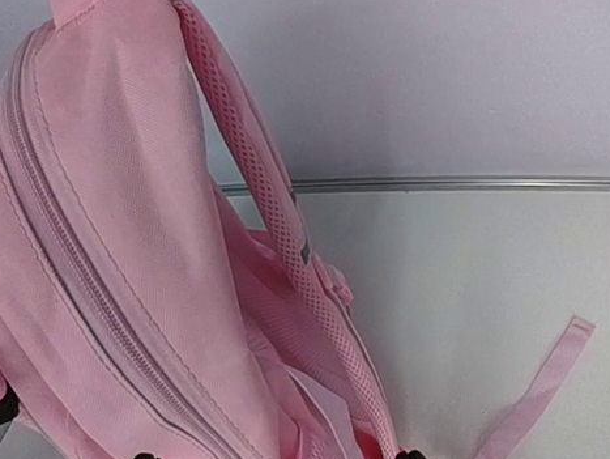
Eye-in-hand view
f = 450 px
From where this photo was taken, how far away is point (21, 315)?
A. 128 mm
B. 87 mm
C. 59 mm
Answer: A
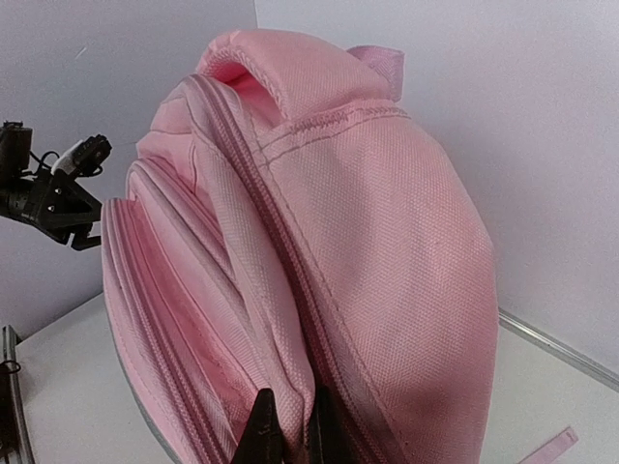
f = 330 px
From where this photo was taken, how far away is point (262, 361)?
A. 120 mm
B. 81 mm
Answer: B
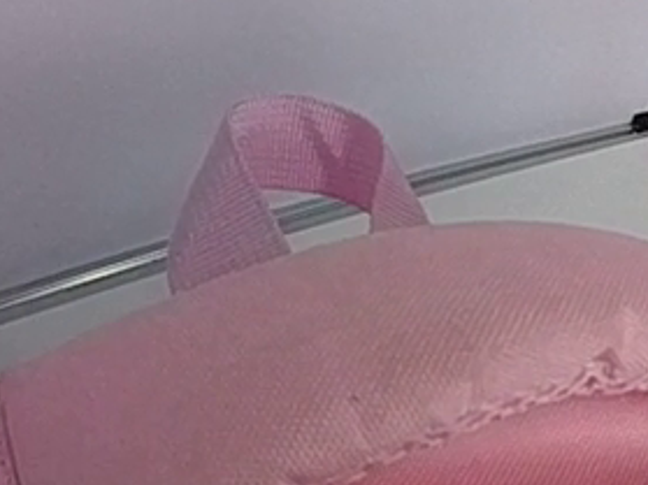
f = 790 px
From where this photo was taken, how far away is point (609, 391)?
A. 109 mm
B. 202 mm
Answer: A
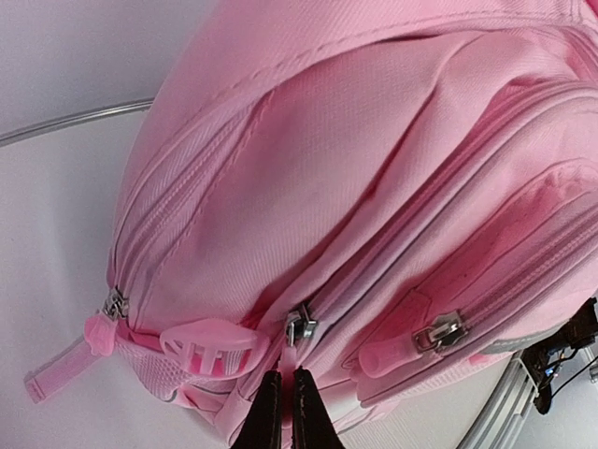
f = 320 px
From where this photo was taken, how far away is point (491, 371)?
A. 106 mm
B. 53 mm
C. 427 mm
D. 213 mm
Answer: C
